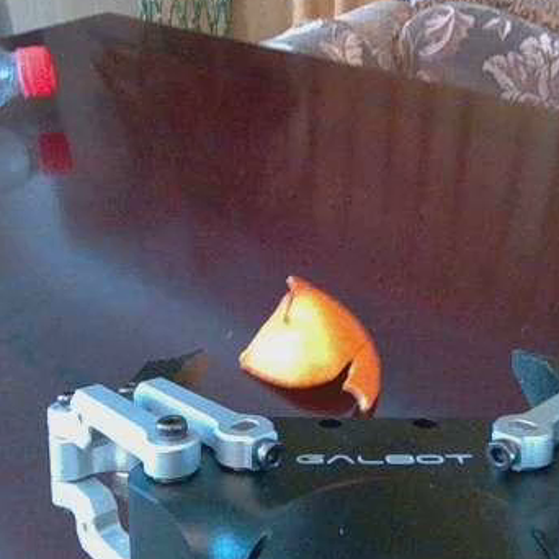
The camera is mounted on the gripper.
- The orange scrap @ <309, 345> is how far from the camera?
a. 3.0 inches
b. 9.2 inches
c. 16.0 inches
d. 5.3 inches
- b
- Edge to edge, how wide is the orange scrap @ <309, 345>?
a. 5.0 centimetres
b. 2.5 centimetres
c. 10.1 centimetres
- a
